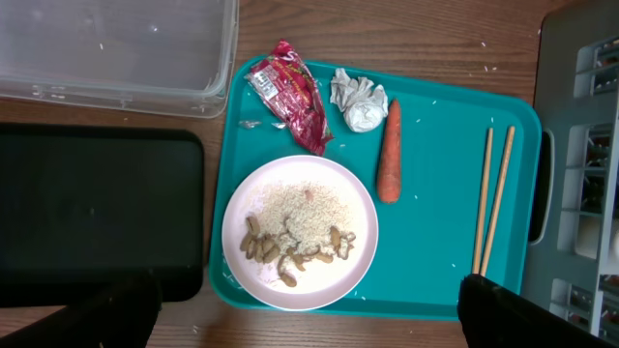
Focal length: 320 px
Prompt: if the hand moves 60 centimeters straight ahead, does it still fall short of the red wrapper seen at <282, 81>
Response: no

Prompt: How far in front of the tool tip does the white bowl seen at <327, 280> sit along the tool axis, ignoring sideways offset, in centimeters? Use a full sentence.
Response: Moving straight along its axis, the tool tip reaches the level of the white bowl seen at <327, 280> after 22.2 centimeters.

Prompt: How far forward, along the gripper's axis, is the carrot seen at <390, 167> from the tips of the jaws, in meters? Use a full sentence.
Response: The fingertips would draw level with the carrot seen at <390, 167> after a forward move of 0.277 meters.

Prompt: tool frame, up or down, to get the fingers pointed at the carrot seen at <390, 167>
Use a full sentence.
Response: In the gripper's frame, pointing straight at the carrot seen at <390, 167> requires the gripper to move down.

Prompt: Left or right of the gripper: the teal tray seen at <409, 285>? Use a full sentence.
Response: In the photo, the teal tray seen at <409, 285> is found to the right of the gripper.

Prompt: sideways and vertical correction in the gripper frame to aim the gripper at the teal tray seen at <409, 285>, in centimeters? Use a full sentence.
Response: To line the gripper up with the teal tray seen at <409, 285> in its own frame, it should move 13.2 centimeters right and 24.2 centimeters down.

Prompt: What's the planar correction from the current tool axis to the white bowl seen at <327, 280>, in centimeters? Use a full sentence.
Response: To center the white bowl seen at <327, 280> on the tool axis, the gripper moves 2.1 centimeters right and 21.8 centimeters down.

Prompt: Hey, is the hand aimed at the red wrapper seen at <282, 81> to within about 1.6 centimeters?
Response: no

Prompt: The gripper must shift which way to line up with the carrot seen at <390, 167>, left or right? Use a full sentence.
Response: Measured against the claw, the carrot seen at <390, 167> lies right.

